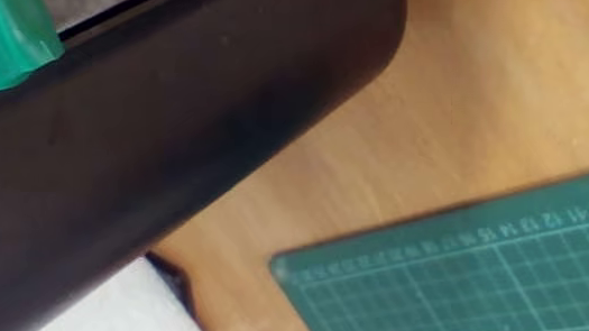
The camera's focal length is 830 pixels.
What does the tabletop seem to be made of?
It looks like wood, or a wood-look surface.
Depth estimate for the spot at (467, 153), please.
roughly 422 millimetres
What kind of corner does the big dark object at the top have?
A rounded corner
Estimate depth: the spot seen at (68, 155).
roughly 246 millimetres
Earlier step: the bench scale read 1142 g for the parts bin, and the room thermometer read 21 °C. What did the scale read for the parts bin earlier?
The scale read 1142 g for the parts bin.
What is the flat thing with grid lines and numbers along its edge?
A cutting mat
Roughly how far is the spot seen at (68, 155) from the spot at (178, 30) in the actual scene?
roughly 50 millimetres
